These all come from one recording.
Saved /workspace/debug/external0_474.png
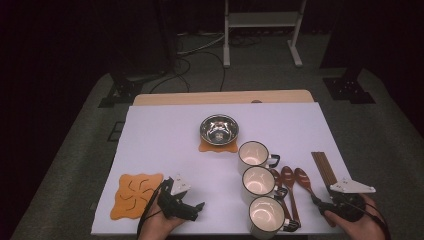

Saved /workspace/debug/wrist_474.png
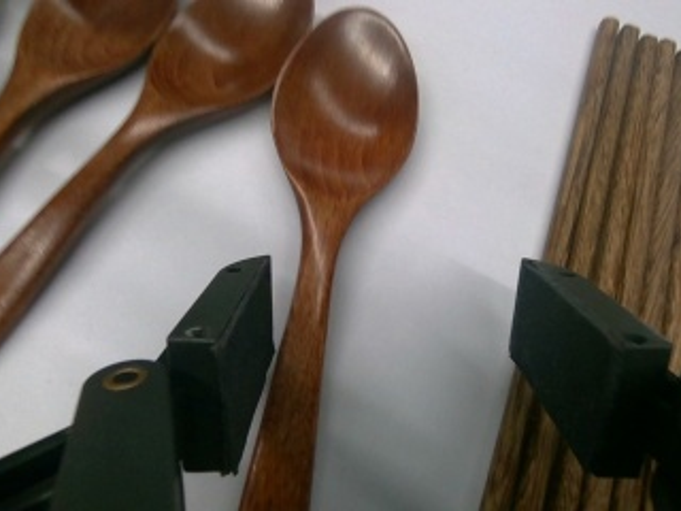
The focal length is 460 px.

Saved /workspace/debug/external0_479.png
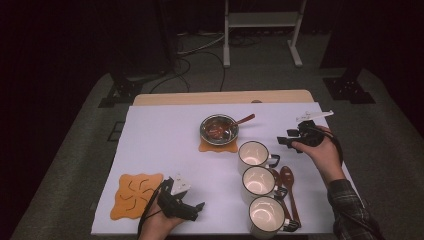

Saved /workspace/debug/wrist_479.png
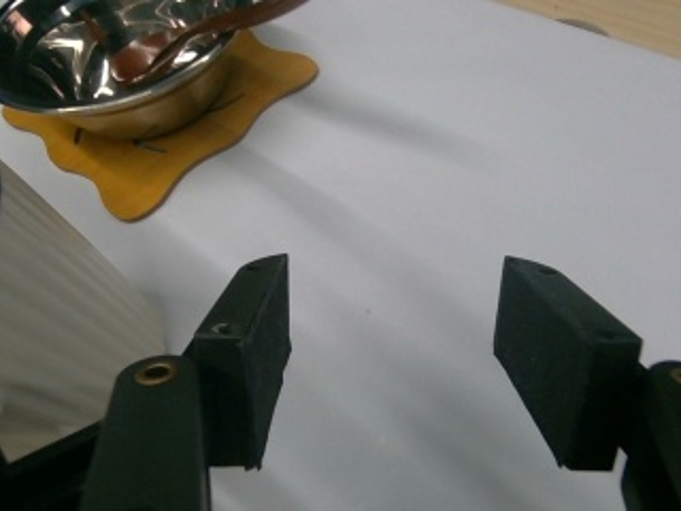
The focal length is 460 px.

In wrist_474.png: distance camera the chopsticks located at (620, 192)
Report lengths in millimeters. Along the camera's viewing axis, the chopsticks located at (620, 192) are 137 millimeters out.
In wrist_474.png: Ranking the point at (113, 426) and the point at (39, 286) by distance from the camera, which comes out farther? Looking at the point at (113, 426) and the point at (39, 286), the one further back is the point at (39, 286).
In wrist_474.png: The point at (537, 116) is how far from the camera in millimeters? The estimated depth of the point at (537, 116) from the camera is 156 millimeters.
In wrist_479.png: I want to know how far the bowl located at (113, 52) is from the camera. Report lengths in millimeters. The camera sees the bowl located at (113, 52) at a depth of 269 millimeters.
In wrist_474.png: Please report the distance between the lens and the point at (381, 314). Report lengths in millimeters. Looking through the camera, the point at (381, 314) is about 120 millimeters away.
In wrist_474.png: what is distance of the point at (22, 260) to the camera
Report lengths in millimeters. By my estimate, the point at (22, 260) is 113 millimeters from the camera.
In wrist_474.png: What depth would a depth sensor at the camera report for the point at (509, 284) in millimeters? The point at (509, 284) sits 127 millimeters from the camera.
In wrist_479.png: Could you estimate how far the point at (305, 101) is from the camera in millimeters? The depth of the point at (305, 101) is 257 millimeters.
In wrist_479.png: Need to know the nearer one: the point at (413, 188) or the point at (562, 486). Comparing how far the point at (413, 188) and the point at (562, 486) are from the camera, the nearer is the point at (562, 486).
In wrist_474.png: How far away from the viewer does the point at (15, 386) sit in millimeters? Looking through the camera, the point at (15, 386) is about 106 millimeters away.
